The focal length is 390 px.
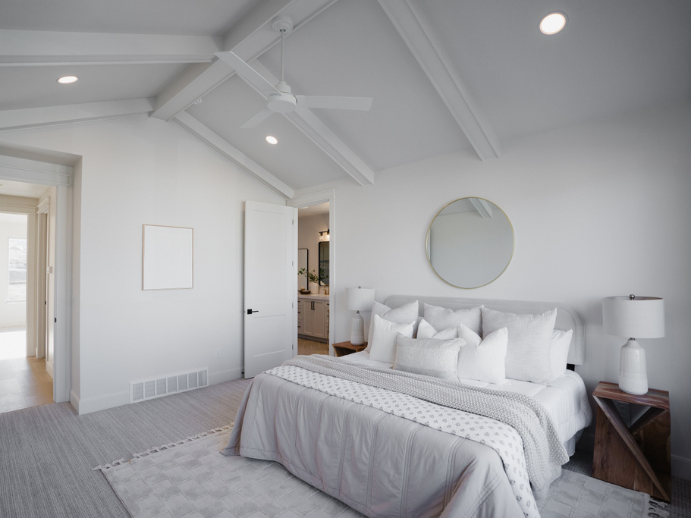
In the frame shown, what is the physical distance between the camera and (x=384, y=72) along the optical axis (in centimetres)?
302

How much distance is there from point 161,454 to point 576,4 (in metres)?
3.98

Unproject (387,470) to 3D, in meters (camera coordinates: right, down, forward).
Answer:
(0.22, 1.11, 2.06)

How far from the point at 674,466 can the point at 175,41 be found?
4.58m

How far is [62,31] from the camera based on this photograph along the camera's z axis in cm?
244

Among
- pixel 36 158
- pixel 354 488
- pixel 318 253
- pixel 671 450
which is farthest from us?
pixel 318 253

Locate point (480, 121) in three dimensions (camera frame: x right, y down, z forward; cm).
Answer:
(107, -109, 314)

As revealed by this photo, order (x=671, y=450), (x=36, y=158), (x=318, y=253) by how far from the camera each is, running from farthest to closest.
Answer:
(x=318, y=253), (x=36, y=158), (x=671, y=450)

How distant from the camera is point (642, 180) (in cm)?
281

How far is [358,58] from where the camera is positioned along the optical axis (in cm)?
293

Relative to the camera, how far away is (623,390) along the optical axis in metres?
2.60

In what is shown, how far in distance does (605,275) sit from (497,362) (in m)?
1.07

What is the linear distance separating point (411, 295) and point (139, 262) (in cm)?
289

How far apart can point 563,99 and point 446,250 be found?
157 centimetres

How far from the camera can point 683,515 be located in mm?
2214

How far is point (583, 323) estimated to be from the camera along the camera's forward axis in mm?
3037

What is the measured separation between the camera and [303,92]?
3.41 m

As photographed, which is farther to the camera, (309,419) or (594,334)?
(594,334)

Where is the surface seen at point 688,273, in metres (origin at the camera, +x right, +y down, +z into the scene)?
(2.26, 0.10, 2.63)

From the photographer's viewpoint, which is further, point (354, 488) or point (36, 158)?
point (36, 158)

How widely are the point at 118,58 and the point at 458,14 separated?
7.52 feet

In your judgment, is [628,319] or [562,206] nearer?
[628,319]

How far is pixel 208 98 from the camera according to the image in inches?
155
